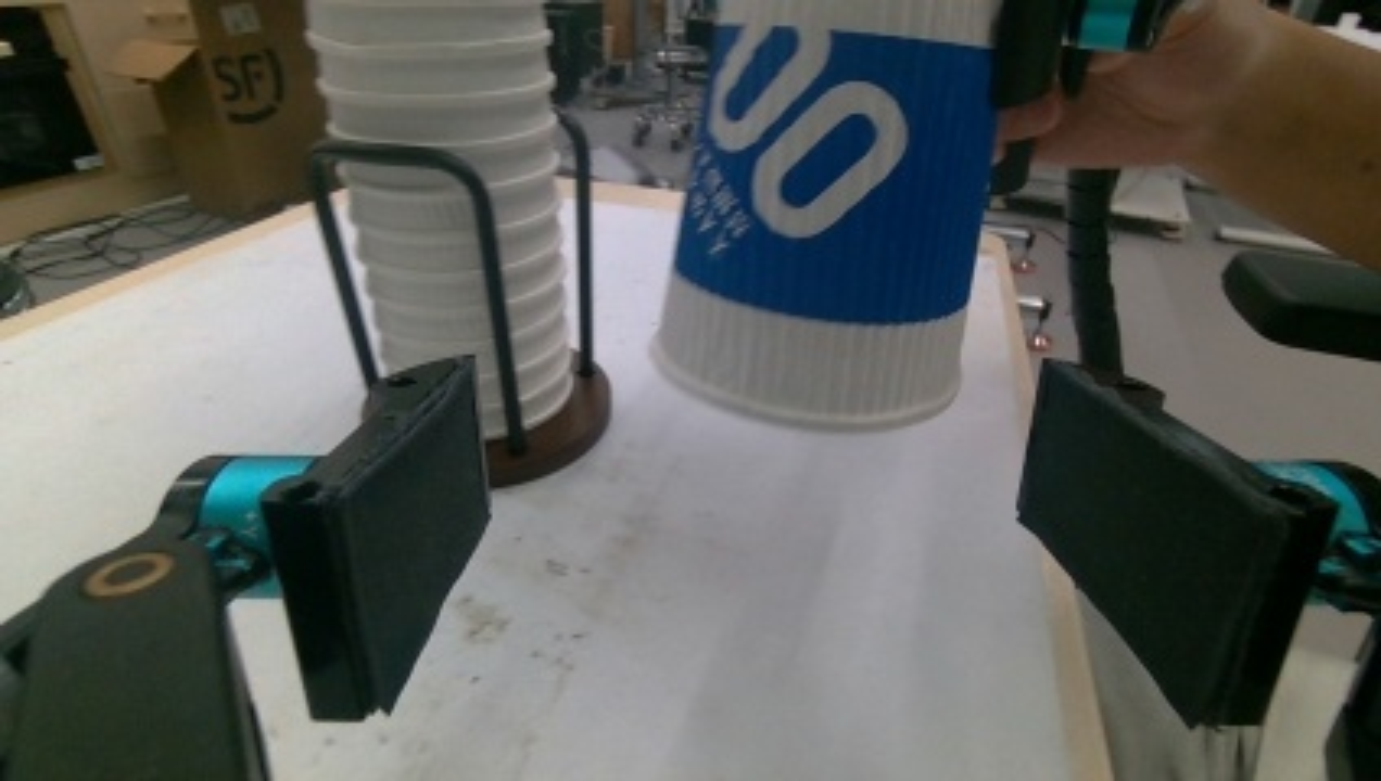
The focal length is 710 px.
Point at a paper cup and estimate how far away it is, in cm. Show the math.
Pixel: (835, 193)
Opposite edges: (692, 181), (978, 223)
Apparent span = √((978 − 692)² + (223 − 181)²) = 289 px
True span ≈ 5.7 cm
Distance from the camera = focal length × true span ÷ apparent span = 710 × 5.7 ÷ 289 = 14.0 cm
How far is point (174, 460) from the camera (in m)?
0.288
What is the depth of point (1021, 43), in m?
0.125
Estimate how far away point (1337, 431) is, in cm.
146.2
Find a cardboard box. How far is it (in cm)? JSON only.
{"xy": [223, 56], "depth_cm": 209.0}
